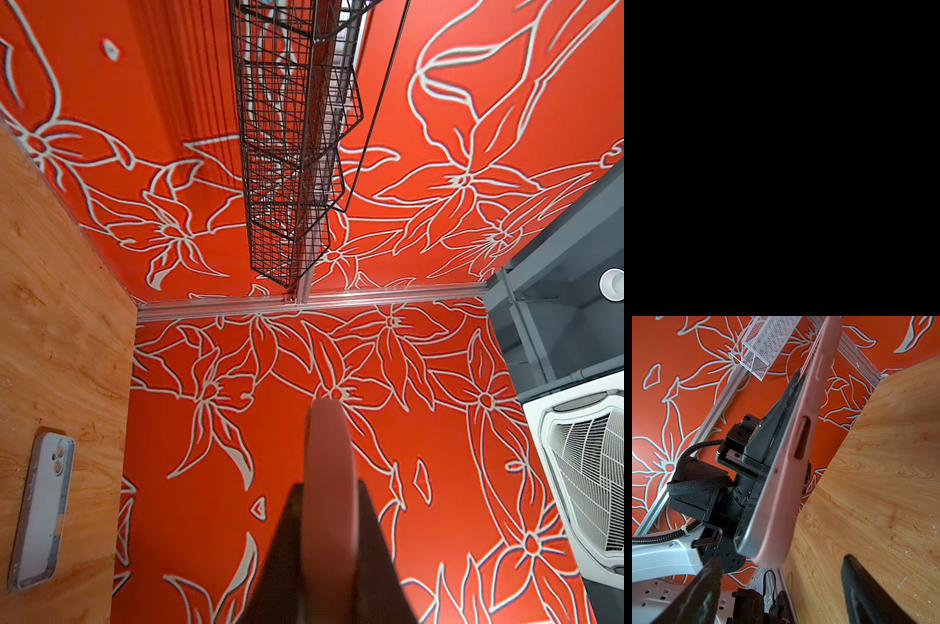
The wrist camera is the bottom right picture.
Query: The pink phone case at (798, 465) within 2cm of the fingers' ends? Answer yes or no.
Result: No.
